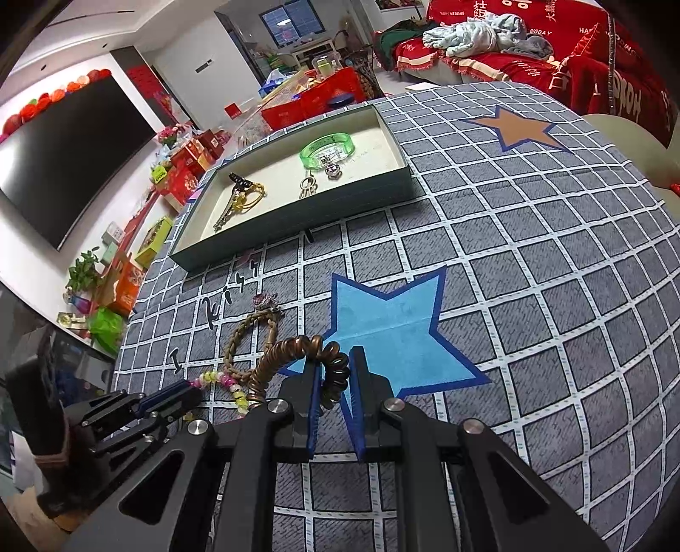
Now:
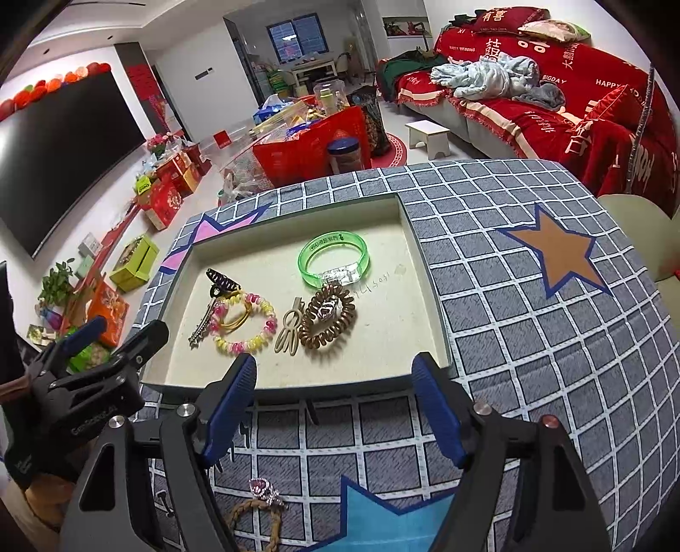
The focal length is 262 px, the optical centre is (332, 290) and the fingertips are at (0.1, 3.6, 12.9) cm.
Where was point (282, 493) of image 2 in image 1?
[281, 302]
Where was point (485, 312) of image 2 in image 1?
[447, 160]
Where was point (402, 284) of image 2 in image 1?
[378, 153]
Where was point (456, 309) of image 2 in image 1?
[421, 161]
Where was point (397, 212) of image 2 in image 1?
[375, 118]
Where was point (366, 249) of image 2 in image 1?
[349, 137]
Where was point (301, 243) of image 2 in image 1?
[303, 149]
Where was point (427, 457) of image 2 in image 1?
[406, 247]
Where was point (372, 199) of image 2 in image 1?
[354, 112]
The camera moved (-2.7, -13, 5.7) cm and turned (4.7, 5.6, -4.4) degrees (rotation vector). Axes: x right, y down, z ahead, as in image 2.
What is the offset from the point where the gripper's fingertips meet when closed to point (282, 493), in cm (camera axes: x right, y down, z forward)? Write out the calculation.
Match in image 1: (281, 302)
Lens distortion: too large to triangulate
Estimated depth: about 15.2 cm
Right of the camera: about -3.8 cm
Down from the camera: about 15.4 cm
From the fingertips = (right, down, depth) - fingertips = (-3.8, 15.4, 15.2) - (0.1, 3.6, 12.9) = (-3.9, 11.8, 2.3) cm
Would the fingertips close on that exact spot? no
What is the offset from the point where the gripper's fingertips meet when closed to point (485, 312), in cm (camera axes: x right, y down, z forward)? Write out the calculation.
Match in image 1: (447, 160)
Lens distortion: too large to triangulate
Estimated depth: about 20.3 cm
Right of the camera: about 13.5 cm
Down from the camera: about 1.9 cm
From the fingertips = (right, down, depth) - fingertips = (13.5, 1.9, 20.3) - (0.1, 3.6, 12.9) = (13.4, -1.7, 7.4) cm
Would the fingertips close on that exact spot? no
